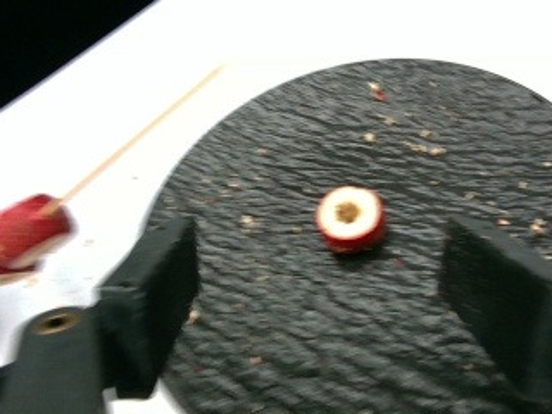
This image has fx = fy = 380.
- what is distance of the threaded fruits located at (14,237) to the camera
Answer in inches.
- 6 inches
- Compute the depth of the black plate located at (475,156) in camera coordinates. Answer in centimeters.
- 17 centimeters
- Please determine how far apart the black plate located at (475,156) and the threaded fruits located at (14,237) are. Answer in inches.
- 8 inches
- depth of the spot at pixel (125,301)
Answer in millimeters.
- 65 millimeters
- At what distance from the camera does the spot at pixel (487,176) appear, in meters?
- 0.16 meters
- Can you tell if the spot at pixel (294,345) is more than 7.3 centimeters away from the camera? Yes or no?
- yes
